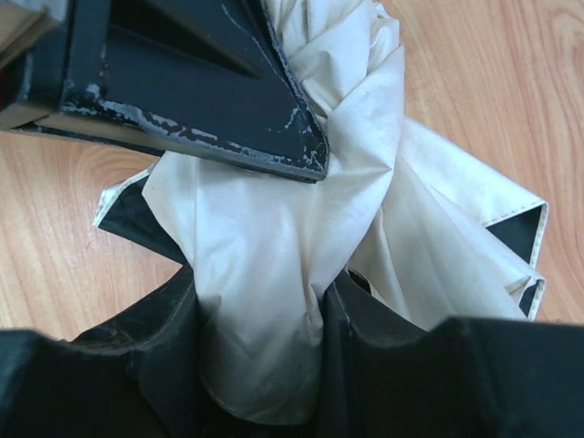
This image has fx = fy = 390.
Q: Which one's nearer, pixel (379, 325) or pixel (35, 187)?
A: pixel (379, 325)
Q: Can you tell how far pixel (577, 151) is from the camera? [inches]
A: about 7.0 in
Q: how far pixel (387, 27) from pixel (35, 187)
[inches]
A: about 5.6 in
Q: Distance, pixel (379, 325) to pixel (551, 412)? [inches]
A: about 2.0 in
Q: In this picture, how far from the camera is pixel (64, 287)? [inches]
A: about 5.7 in
